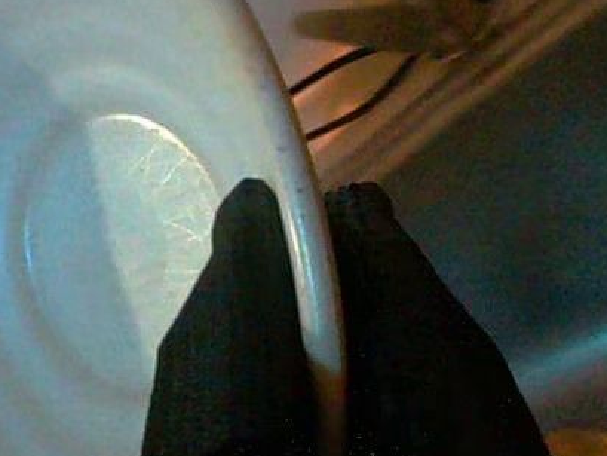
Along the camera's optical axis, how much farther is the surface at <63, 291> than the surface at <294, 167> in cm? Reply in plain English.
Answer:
Subtracting the depth of the surface at <294, 167> from that of the surface at <63, 291> gives 7.8cm.
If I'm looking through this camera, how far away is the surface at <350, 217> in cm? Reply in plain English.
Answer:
The distance between the lens and the surface at <350, 217> is 8.2cm.
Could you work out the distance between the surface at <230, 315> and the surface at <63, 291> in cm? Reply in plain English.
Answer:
The actual distance between the surface at <230, 315> and the surface at <63, 291> is close to 9.5cm.
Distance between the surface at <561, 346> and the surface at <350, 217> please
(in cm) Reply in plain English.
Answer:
The 3D distance between the surface at <561, 346> and the surface at <350, 217> comes to 31.9cm.
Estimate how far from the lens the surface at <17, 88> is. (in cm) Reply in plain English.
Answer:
The surface at <17, 88> lies at roughly 13.4cm from the camera.
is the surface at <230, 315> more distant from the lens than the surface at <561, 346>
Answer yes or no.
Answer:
no
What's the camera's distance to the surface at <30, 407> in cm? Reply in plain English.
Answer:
Looking through the camera, the surface at <30, 407> is about 14.7cm away.
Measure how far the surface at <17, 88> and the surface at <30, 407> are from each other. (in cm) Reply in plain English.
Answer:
The actual distance between the surface at <17, 88> and the surface at <30, 407> is close to 7.9cm.
